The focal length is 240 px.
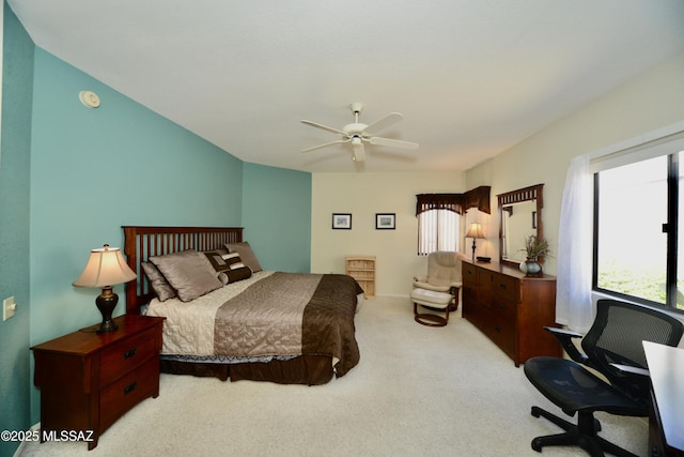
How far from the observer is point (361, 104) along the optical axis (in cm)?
226

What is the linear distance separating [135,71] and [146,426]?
8.56 feet

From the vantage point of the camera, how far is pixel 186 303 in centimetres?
227

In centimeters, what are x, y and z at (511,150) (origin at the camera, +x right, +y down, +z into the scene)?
(240, -111, 344)

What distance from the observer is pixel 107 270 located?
170 centimetres

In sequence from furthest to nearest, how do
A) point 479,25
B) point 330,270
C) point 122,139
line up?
point 330,270 → point 122,139 → point 479,25

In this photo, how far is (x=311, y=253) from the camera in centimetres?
514

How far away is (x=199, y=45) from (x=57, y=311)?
6.91 ft

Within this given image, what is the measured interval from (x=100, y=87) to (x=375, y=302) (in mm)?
4456

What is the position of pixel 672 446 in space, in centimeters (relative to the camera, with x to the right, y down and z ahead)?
(90, 59, 66)

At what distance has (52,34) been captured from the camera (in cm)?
156

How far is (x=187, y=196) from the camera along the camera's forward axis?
3105 mm

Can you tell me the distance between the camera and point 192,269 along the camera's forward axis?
2.56m

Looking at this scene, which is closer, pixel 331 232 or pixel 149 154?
pixel 149 154

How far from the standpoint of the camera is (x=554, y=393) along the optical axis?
1438 mm

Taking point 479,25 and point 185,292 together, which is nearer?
point 479,25

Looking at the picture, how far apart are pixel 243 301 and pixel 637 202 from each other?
3489mm

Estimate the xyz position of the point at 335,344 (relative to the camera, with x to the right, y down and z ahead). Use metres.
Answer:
(-0.06, 0.97, 2.05)

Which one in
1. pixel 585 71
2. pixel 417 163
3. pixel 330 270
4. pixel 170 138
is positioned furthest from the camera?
pixel 330 270

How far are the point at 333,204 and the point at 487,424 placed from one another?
4.04 m

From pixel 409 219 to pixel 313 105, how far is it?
3293mm

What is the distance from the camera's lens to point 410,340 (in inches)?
118

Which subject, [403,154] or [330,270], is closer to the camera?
[403,154]
